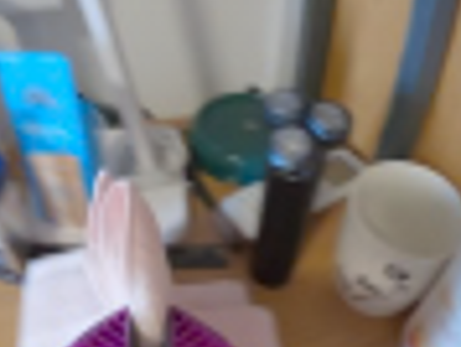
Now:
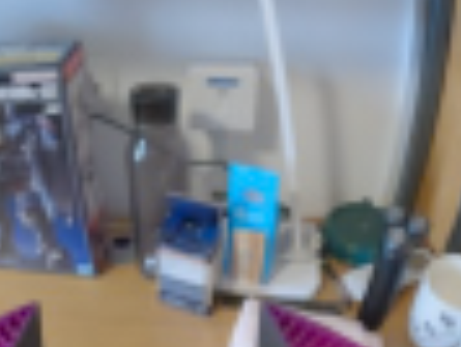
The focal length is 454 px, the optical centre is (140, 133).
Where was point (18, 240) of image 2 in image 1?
out of view
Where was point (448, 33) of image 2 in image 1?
out of view
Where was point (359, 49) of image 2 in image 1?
out of view
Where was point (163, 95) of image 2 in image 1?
out of view
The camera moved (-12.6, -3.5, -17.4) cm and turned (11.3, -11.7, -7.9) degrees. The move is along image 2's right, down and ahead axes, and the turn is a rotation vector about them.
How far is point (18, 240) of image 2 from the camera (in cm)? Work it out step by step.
Same point in image 1: out of view, so can't triangulate
Estimated depth ≈ 57.6 cm
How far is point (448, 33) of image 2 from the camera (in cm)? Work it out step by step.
Same point in image 1: out of view, so can't triangulate
Estimated depth ≈ 49.5 cm
